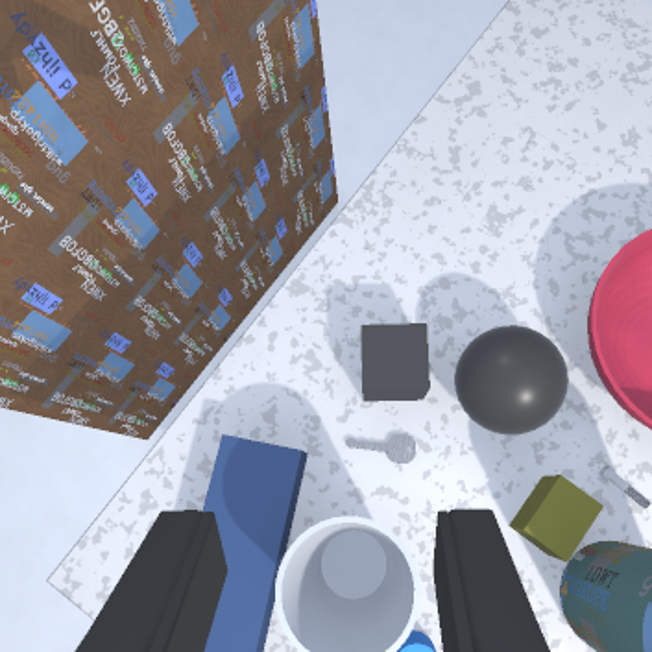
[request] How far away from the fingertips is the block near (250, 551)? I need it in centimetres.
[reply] The Euclidean distance from the gripper fingertips to the block near (250, 551) is 21.4 cm.
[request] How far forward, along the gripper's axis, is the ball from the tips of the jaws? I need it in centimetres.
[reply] The fingertips would come level with the ball after a forward move of 17.0 cm.
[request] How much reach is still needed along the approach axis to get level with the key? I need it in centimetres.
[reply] The forward offset of the key from the gripper's fingertips along the approach axis is 19.3 cm.
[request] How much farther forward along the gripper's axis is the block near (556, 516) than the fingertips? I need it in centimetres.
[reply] Projected onto the approach axis, the distance from the fingertips to the block near (556, 516) comes to 14.4 cm.
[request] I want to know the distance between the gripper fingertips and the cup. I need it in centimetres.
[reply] Distance from the claw tips to the cup is estimated at 23.6 cm.
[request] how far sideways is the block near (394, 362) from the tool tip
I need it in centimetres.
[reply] Centering the tool tip on the block near (394, 362) calls for a sideways translation of 2.2 cm right.
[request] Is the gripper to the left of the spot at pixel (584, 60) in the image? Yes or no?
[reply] Yes
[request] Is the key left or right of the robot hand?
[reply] To bring the tool in line with the key, nudge it right.
